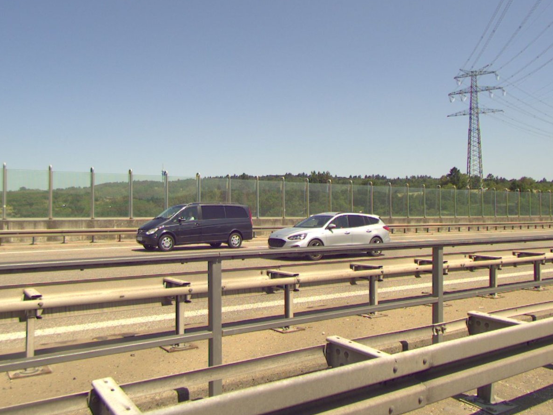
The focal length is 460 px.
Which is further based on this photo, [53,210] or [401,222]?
[53,210]

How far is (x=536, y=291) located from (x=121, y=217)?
19.5 meters

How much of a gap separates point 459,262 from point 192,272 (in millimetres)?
5781

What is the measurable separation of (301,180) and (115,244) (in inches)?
578

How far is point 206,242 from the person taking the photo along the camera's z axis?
736 inches

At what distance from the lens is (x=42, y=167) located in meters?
20.7

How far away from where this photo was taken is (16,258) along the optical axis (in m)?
13.0

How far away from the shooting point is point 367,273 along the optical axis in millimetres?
6110

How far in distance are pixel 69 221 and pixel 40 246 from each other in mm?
3547

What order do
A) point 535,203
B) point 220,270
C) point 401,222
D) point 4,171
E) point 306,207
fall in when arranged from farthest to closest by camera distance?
point 535,203 → point 306,207 → point 4,171 → point 401,222 → point 220,270

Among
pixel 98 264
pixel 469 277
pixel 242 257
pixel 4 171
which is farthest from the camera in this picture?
pixel 4 171

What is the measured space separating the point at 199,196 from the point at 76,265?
14170mm

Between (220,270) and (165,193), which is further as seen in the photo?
(165,193)

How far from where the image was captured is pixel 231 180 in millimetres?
27100

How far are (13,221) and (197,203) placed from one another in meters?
9.61

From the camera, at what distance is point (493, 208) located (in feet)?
144

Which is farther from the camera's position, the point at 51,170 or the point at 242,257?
the point at 51,170

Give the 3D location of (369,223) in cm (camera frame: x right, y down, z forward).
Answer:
(315, 53, 1612)

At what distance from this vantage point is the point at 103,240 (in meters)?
20.7

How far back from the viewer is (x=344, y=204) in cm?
3292

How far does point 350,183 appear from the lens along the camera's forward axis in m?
33.0

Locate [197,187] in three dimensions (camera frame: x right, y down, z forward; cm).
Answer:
(-457, -111, 2608)

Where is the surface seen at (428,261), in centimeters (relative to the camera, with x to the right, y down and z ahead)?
(206, 71, 652)
